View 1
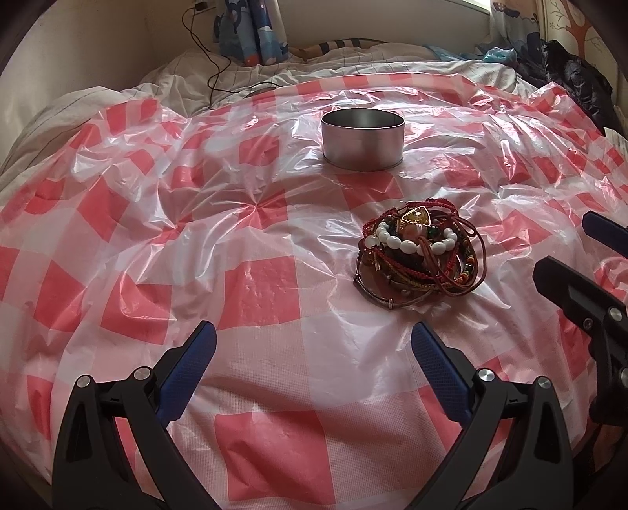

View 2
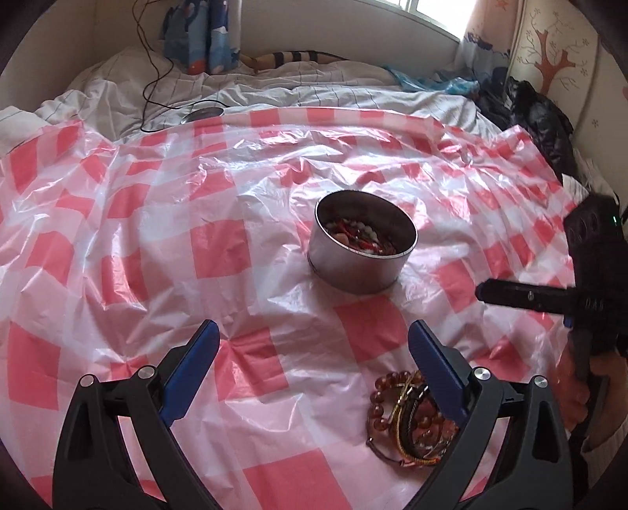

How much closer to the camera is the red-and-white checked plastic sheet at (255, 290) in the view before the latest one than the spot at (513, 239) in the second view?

142 mm

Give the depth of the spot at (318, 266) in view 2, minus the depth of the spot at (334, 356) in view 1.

102 mm

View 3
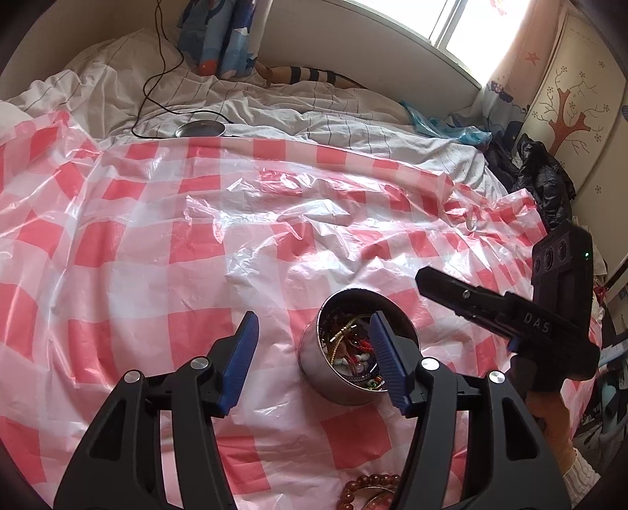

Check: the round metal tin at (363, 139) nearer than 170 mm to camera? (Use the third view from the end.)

no

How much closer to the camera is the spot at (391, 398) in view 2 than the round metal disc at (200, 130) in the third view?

229 mm

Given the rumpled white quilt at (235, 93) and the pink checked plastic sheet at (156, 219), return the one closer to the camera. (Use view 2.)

the pink checked plastic sheet

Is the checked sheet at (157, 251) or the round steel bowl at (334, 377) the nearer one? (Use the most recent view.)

the round steel bowl

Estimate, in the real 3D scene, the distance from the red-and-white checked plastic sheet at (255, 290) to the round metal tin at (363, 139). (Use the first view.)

around 180 mm

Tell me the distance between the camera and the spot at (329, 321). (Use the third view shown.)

around 207 mm

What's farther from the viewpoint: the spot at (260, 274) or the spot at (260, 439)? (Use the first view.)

the spot at (260, 274)

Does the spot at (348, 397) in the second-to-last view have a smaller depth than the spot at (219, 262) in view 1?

yes

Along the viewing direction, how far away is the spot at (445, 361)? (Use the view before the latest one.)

around 76 mm

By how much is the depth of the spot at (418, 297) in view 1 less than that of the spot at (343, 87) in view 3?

625 mm

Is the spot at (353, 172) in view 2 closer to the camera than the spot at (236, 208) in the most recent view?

no

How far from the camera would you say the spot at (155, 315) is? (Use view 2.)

around 167 mm

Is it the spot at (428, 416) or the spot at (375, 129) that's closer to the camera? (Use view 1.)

the spot at (428, 416)

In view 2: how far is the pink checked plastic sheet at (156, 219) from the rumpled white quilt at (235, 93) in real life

around 501 mm

